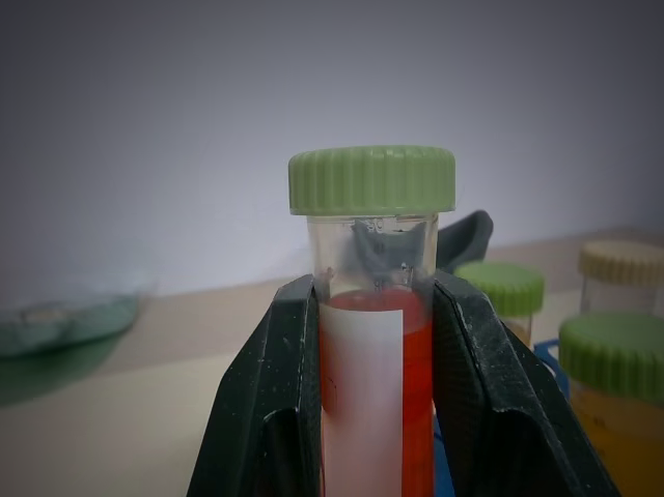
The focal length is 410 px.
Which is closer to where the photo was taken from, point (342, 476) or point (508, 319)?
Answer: point (342, 476)
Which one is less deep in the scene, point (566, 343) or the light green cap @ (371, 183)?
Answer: the light green cap @ (371, 183)
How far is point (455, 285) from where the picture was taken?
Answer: 3.3 inches
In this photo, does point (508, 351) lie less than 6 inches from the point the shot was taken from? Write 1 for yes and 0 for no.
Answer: 1
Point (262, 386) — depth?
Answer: 2.4 inches
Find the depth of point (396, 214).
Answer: 2.8 inches
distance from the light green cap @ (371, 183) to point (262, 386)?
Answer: 1.4 inches
